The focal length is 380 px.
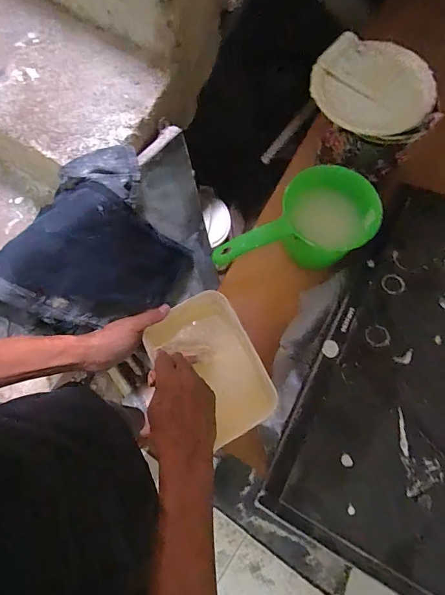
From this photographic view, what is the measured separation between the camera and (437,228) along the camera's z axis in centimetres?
60.8

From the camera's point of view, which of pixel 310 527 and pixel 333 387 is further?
pixel 333 387

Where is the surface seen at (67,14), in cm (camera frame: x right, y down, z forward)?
(-26.8, -48.7, 63.3)

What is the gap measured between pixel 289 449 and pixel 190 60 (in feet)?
2.031

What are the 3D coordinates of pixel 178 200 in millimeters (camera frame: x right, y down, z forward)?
(-90, -197, 765)

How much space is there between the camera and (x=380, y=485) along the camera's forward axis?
0.487m

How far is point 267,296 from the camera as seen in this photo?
657mm

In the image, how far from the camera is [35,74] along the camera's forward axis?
60.5cm

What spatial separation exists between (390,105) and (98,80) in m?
0.464

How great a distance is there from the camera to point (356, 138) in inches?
22.79

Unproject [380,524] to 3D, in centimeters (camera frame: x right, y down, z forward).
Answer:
(18.8, 26.9, 46.9)

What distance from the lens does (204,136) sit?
1.229 m

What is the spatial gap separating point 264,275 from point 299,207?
132 mm

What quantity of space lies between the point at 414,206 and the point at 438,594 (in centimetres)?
50.8

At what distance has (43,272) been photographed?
0.582 metres

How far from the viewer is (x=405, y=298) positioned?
1.895 feet

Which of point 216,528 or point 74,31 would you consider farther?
point 216,528

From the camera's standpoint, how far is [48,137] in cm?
59.3

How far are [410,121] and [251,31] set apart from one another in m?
0.941

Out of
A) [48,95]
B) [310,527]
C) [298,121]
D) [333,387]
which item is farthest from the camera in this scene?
[298,121]

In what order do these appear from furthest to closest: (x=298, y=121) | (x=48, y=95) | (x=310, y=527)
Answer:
(x=298, y=121)
(x=48, y=95)
(x=310, y=527)

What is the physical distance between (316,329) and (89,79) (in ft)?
1.809

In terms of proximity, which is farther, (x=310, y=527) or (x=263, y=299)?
(x=263, y=299)
